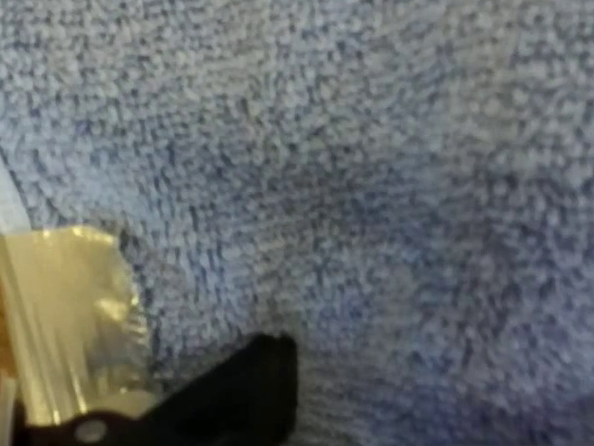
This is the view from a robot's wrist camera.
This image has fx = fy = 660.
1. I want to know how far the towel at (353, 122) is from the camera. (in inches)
4.3 in
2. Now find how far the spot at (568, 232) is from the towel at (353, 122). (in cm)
3.9 cm
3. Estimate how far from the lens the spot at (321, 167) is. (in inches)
4.5 in
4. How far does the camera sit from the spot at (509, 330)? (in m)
0.112 m
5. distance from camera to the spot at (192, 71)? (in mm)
113 mm
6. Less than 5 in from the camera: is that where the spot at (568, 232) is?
yes
